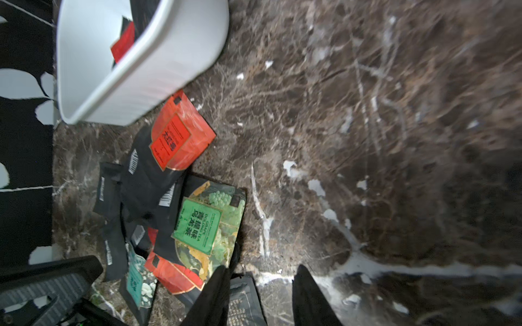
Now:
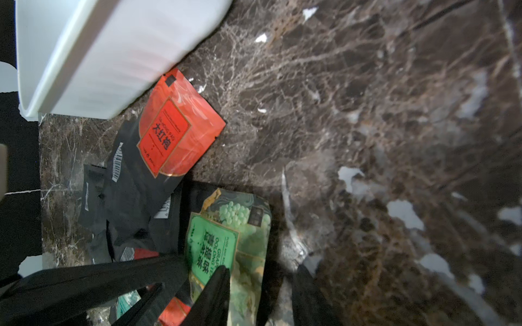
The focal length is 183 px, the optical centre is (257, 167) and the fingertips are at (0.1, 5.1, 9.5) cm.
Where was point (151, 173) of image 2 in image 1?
[160, 167]
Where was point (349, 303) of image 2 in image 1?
[288, 245]
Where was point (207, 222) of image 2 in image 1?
[197, 204]
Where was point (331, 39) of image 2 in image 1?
[280, 82]
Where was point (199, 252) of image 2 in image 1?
[187, 225]
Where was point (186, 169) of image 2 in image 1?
[186, 165]
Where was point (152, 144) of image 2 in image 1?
[161, 146]
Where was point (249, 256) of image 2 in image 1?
[229, 225]
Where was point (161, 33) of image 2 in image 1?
[173, 71]
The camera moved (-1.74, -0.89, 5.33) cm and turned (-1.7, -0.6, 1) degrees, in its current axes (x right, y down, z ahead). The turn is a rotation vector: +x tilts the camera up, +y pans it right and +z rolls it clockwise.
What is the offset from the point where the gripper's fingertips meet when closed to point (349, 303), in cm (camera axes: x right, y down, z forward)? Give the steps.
In image 1: (288, 245)
Lens distortion: small
Corrected for the turn = (288, 245) rotated by (1.7, 0.6, -1) degrees = (291, 238)
Disparity in y = 238 - 303 = -65 px
Pixels from centre = 238 - 167 = 71 px
Depth = (focal length * move down - pixels from centre * move ahead) / disparity = (183 * (-0.89) - 71 * 5.33) / (-65) = (-162.87 - 378.43) / (-65) = -541.3 / (-65) = 8.3 cm
Right of the camera ≈ 4.2 cm
Down from the camera ≈ 5.8 cm
Offset = (right, down, depth) - fingertips = (4.2, 5.8, 8.3) - (0.1, 5.1, 9.5) = (4.1, 0.7, -1.2) cm
Is that point where the fingertips would close? maybe
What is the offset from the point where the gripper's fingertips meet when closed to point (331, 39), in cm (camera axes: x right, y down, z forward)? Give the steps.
In image 1: (280, 82)
Lens distortion: small
Corrected for the turn = (280, 82) rotated by (1.7, 0.6, -1) degrees = (281, 75)
Disparity in x = 281 - 331 = -50 px
Pixels from centre = 281 - 257 = 24 px
Depth = (focal length * move right - pixels from centre * move ahead) / disparity = (183 * (-1.74) - 24 * 5.33) / (-50) = (-318.42 - 127.92) / (-50) = -446.34 / (-50) = 8.9 cm
Right of the camera ≈ 3.6 cm
Down from the camera ≈ -5.8 cm
Offset = (right, down, depth) - fingertips = (3.6, -5.8, 8.9) - (0.1, 5.1, 9.5) = (3.5, -10.9, -0.6) cm
Is that point where the fingertips would close? no
